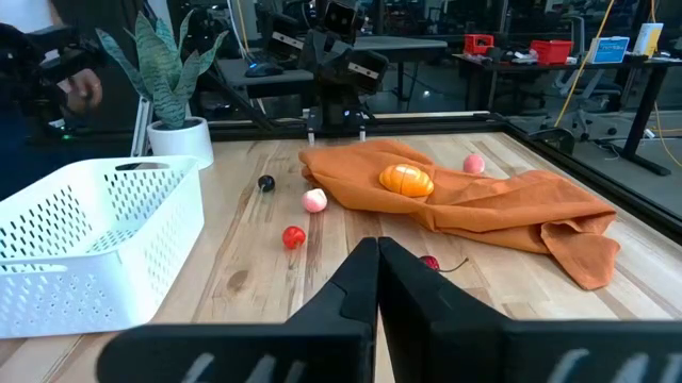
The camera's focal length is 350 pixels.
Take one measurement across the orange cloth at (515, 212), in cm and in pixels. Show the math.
Real span ≈ 37.6 cm
Edge pixels: (325, 148), (620, 248)
Span in pixels = √((620 - 325)² + (248 - 148)²) = 311 px
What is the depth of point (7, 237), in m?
0.304
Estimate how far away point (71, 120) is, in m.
0.751
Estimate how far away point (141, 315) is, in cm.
28.0
